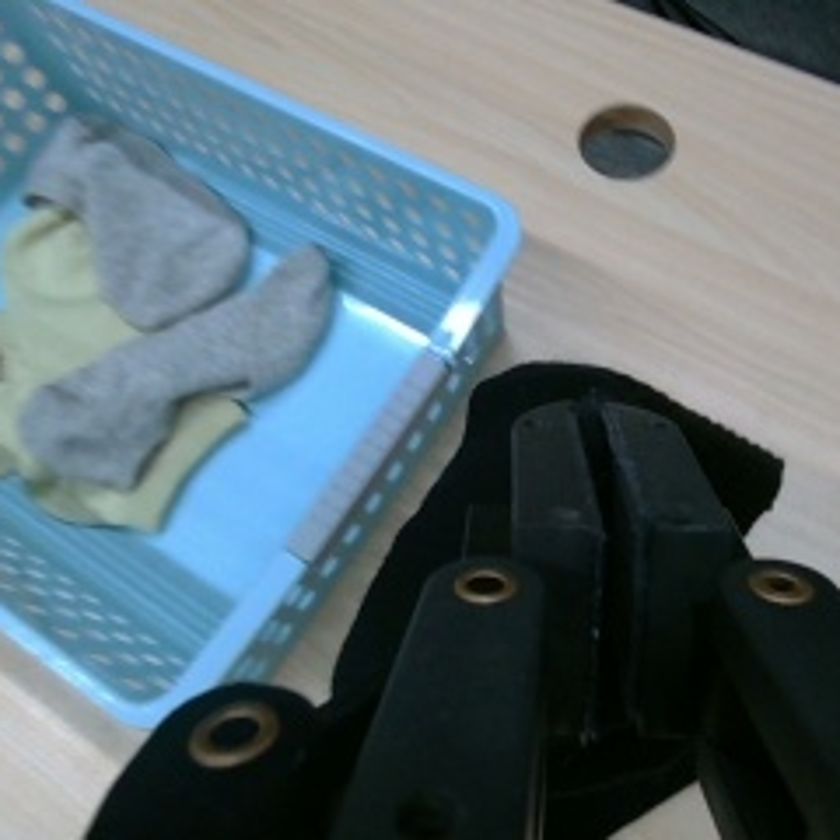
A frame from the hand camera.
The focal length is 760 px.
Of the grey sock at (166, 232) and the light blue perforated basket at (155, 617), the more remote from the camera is the grey sock.
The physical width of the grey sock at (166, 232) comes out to 0.062 meters.
